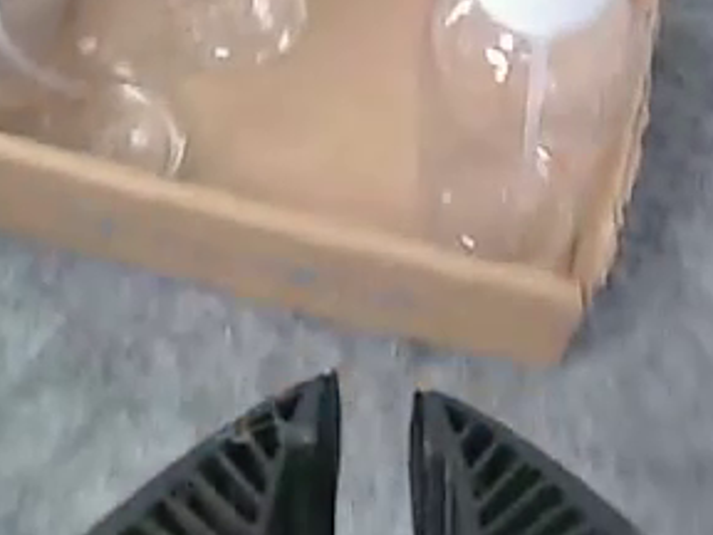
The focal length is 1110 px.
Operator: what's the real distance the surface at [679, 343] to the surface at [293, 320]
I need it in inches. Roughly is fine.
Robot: about 4 inches
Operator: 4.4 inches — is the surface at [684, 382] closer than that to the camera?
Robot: no
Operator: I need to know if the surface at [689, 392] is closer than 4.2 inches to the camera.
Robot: no
